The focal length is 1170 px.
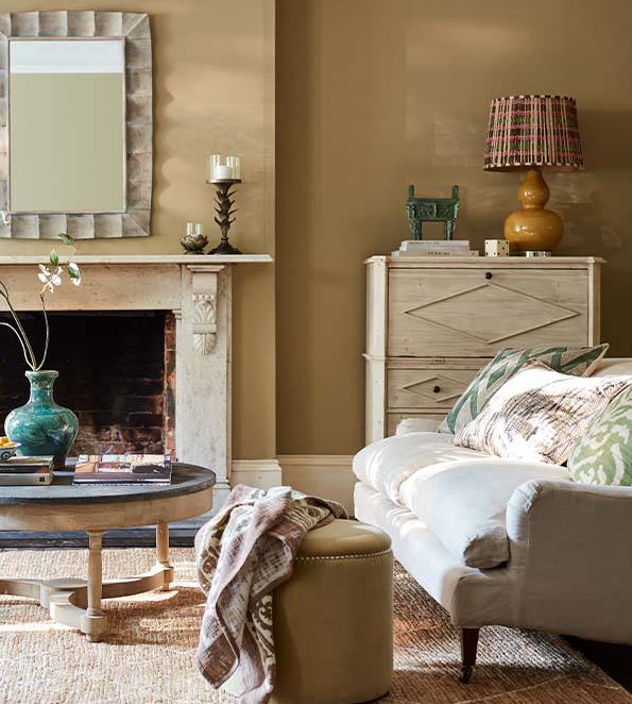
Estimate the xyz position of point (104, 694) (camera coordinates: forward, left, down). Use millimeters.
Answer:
(3077, 545, 883)

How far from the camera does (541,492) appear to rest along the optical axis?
2.98m

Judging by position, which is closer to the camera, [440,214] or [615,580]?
[615,580]

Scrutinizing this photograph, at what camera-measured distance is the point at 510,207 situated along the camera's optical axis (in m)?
5.61

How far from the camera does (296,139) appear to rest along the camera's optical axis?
5.56 metres

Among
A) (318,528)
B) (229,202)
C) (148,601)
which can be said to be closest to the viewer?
(318,528)

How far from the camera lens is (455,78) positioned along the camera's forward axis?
5.56 metres

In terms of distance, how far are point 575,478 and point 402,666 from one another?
2.36ft

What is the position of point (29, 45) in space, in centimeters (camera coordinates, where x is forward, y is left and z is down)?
(529, 131, -139)

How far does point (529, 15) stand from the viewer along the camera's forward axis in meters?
5.56

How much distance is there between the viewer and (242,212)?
211 inches

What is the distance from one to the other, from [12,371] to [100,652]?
2.41 metres

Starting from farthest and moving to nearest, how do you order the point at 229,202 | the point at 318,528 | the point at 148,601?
the point at 229,202, the point at 148,601, the point at 318,528

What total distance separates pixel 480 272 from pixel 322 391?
1018mm

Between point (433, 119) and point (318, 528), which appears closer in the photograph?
point (318, 528)

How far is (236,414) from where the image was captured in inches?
215

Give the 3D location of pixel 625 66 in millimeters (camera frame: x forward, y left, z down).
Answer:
(5601, -1504, -1386)

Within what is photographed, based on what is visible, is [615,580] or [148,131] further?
[148,131]

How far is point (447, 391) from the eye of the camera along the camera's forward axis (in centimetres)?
518

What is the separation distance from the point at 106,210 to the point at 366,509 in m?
1.91

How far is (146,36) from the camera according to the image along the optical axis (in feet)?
17.4

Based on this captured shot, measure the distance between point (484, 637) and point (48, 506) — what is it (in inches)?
53.7

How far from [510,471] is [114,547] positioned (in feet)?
6.53
